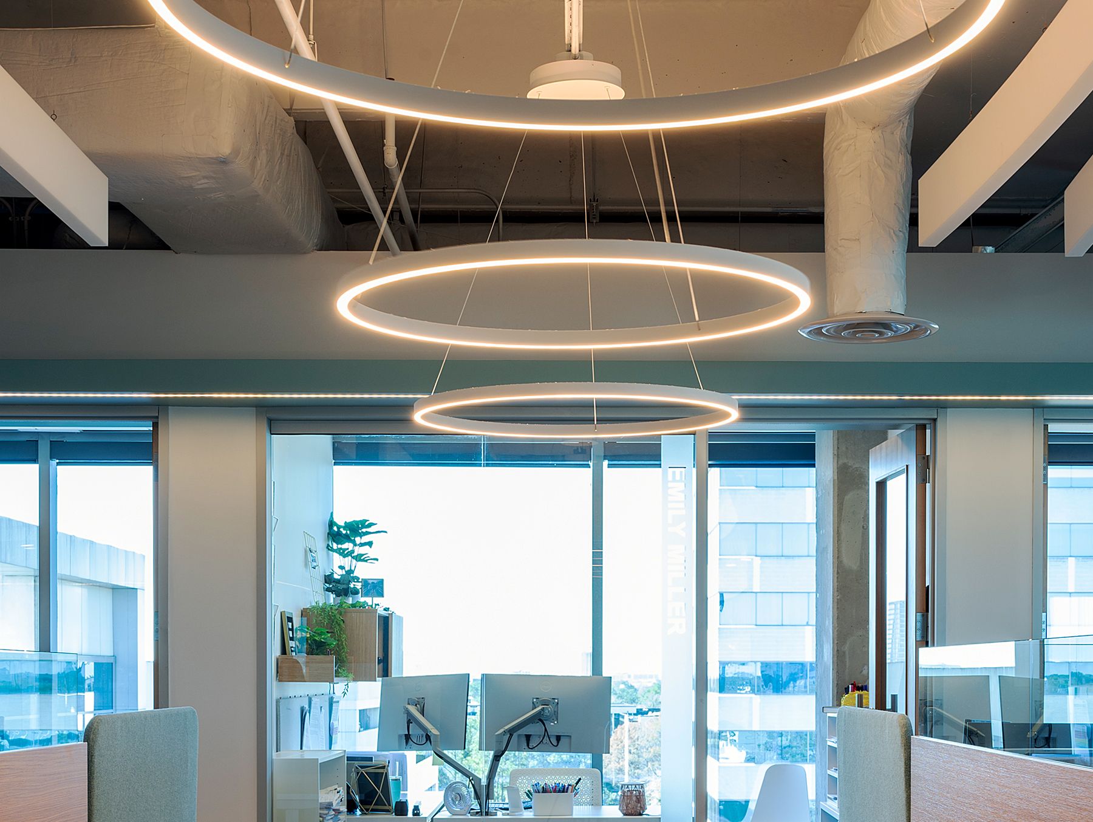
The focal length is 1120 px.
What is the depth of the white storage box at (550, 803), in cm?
538.3
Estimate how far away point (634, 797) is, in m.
5.406
